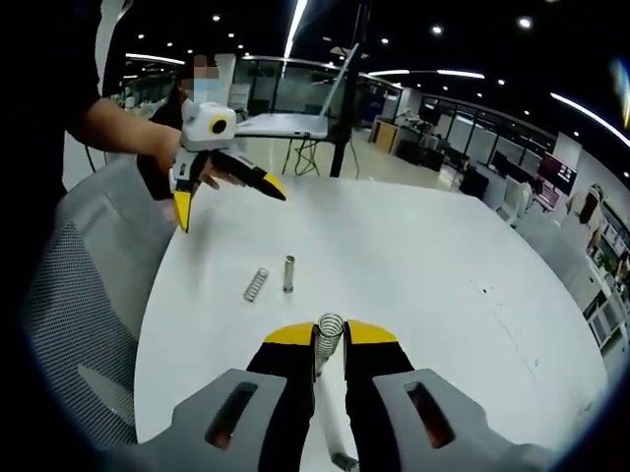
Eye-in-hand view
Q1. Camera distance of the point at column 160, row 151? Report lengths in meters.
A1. roughly 0.234 m

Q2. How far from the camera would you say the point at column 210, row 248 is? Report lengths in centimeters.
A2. roughly 31.0 cm

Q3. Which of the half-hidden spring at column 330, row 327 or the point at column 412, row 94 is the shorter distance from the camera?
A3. the half-hidden spring at column 330, row 327

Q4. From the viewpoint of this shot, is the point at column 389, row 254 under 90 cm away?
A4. yes

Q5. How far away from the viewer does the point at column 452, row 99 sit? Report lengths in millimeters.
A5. roughly 4179 mm

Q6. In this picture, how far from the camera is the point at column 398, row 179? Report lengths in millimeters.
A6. roughly 3264 mm

